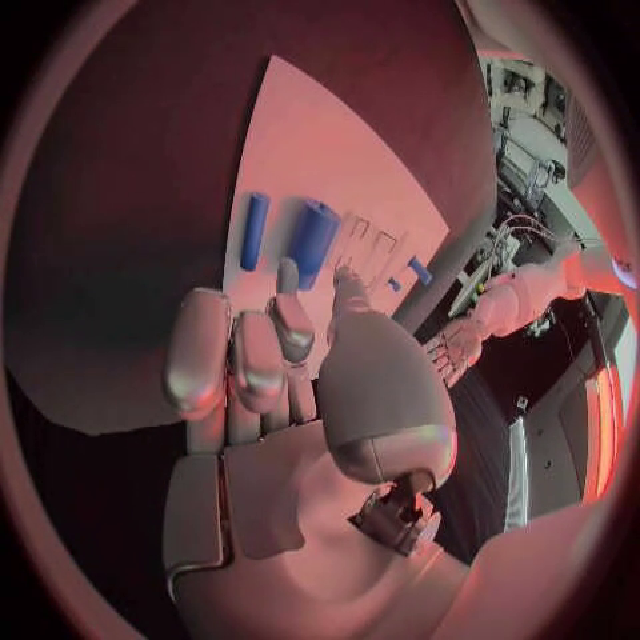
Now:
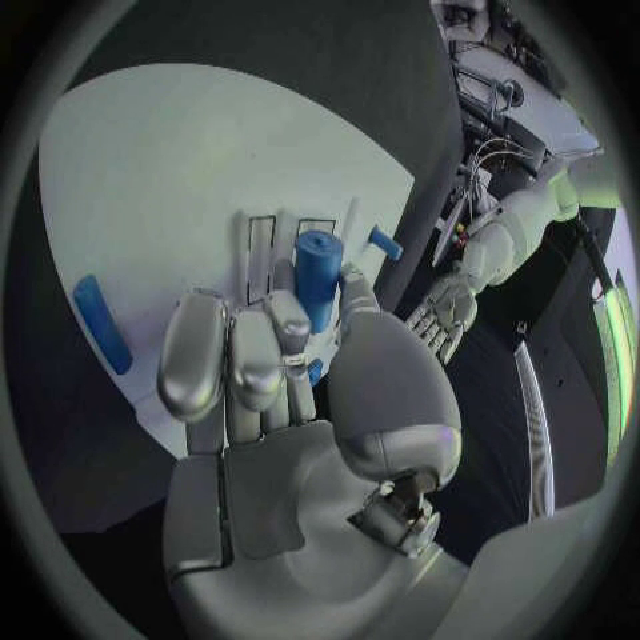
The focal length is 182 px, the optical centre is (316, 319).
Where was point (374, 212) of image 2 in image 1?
[415, 245]
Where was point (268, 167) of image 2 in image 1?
[369, 191]
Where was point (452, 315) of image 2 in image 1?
[460, 351]
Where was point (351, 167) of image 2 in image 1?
[410, 208]
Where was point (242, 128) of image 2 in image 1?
[364, 162]
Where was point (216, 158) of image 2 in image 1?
[347, 172]
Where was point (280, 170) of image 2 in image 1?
[374, 195]
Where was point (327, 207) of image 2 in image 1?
[390, 229]
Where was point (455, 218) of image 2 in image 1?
[478, 276]
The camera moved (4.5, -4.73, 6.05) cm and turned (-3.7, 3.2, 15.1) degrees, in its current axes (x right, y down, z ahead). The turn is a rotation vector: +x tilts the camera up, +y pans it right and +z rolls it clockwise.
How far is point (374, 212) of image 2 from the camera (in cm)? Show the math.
Match in image 1: (415, 245)
Lens distortion: too large to triangulate
Estimated depth ≈ 20.8 cm
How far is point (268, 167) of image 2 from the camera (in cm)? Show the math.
Match in image 1: (369, 191)
Lens distortion: too large to triangulate
Estimated depth ≈ 9.9 cm
